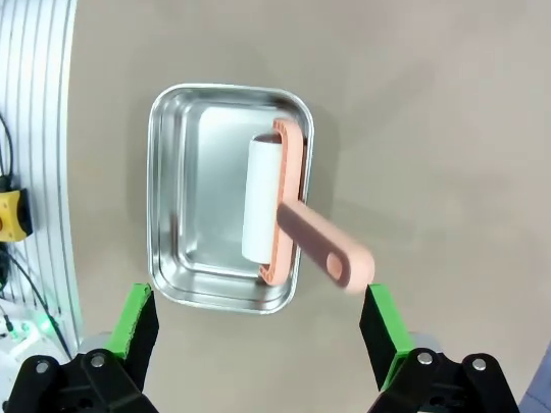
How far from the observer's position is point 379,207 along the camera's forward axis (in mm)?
333

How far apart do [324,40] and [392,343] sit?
0.271 meters

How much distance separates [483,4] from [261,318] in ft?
1.264

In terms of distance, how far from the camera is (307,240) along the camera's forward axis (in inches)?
8.87

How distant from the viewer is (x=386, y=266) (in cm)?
34.7

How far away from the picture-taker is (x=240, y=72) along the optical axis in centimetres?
31.1

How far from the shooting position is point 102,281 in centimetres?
37.4

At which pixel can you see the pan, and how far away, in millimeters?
[159, 203], 309 millimeters

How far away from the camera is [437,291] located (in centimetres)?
35.0

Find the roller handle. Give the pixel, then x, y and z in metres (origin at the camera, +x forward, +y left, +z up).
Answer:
(322, 244), at (0.206, -0.027, -0.021)

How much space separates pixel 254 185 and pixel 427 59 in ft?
0.628

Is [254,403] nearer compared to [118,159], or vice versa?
[118,159]

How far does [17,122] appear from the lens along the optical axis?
48.4 cm

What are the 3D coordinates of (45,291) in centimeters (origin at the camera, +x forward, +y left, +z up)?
(56.0, 40.9, -15.3)

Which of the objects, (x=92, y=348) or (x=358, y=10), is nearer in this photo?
(x=92, y=348)

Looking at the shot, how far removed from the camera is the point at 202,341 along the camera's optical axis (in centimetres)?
38.3

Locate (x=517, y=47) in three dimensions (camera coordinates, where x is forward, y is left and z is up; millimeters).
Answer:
(283, -238, 154)

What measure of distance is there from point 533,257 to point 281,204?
0.954 feet

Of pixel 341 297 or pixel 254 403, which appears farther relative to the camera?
pixel 254 403
